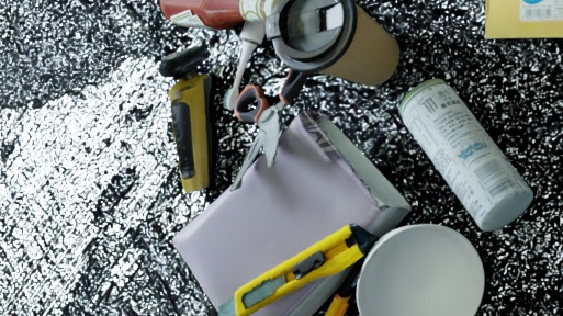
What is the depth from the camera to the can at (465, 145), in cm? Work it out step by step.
Edge pixels: (413, 87), (513, 221)
True size across the view ≈ 15.6 cm
Size in the image = √((513 − 413)² + (221 − 87)²) = 167 px
Focal length ≈ 1010 px
Depth = focal length × true size / size in the image = 1010 × 15.6 / 167 = 94.3 cm
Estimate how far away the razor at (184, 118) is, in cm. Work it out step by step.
Edge pixels: (181, 50), (205, 189)
True size across the view ≈ 15.8 cm
Size in the image = √((205 − 181)² + (189 − 50)²) = 141 px
Depth = focal length × true size / size in the image = 1010 × 15.8 / 141 = 113.2 cm
